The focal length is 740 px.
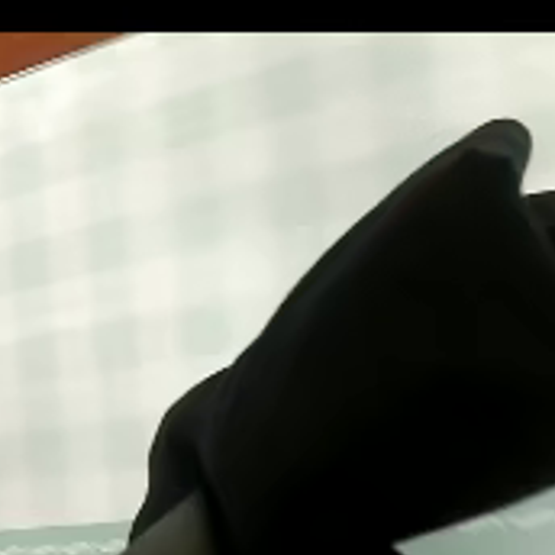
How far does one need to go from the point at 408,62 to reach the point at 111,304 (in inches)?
10.77

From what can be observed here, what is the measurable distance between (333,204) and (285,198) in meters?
0.035

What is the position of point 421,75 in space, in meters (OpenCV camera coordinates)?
(0.090, -0.127, 0.486)

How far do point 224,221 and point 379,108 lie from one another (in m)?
0.130

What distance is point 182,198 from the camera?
1.778 feet

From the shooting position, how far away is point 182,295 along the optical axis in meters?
0.543

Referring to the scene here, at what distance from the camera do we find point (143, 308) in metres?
0.554

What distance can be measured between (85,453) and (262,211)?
0.776 ft

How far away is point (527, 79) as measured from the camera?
0.463 m

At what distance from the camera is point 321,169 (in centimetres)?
50.6

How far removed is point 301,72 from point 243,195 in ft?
0.297

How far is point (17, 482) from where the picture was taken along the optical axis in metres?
0.590

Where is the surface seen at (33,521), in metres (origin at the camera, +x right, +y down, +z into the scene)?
(-0.198, 0.198, 0.581)

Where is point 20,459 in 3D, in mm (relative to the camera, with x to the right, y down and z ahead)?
(-211, 149, 590)

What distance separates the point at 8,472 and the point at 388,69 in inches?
16.88

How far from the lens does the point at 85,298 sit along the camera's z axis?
0.574 m

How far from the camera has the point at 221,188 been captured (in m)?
0.532

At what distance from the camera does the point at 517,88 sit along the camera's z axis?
0.465 metres
